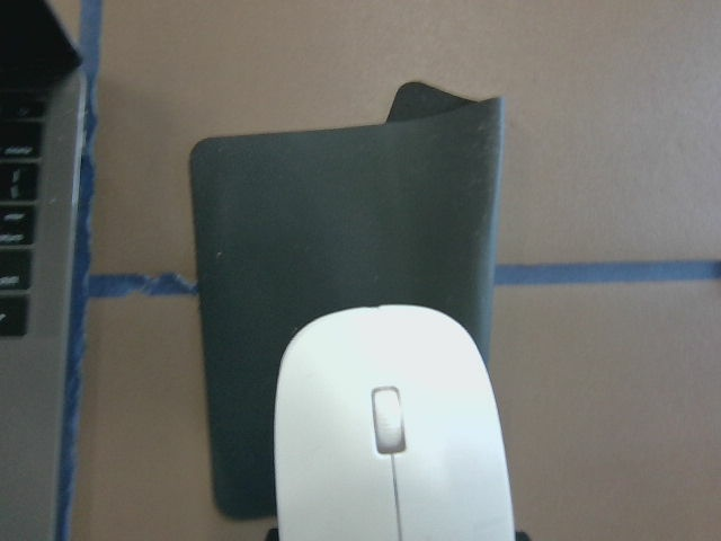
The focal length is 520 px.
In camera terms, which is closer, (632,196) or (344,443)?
(344,443)

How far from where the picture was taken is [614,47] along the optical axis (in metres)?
0.275

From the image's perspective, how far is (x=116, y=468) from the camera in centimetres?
21.1

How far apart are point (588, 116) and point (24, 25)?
0.845ft

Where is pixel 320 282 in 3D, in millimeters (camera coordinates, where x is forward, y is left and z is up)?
(233, 18, -4)

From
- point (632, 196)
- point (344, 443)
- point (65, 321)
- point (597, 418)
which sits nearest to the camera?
point (344, 443)

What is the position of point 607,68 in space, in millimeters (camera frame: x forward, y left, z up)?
(272, -128, 107)

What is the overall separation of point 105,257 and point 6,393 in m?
0.066

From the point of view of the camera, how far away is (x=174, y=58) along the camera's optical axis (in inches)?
9.66

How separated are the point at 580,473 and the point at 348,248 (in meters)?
0.144

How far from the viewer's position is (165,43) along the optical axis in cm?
24.6

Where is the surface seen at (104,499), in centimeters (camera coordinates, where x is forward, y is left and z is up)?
(20.9, 10.3, -9.0)

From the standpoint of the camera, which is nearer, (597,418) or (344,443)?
(344,443)

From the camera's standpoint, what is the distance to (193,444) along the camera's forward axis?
0.710 ft

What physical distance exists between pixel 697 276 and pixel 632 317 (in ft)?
0.136

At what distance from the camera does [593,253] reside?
252mm

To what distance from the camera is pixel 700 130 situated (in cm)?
27.1

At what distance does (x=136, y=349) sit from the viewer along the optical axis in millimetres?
220

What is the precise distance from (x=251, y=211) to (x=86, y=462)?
0.123 m

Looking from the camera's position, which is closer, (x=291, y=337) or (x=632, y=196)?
(x=291, y=337)

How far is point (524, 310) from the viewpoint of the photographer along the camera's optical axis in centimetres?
24.3

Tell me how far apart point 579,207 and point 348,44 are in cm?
13.9

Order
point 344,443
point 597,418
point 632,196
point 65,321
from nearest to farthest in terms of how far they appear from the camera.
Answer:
1. point 344,443
2. point 65,321
3. point 597,418
4. point 632,196
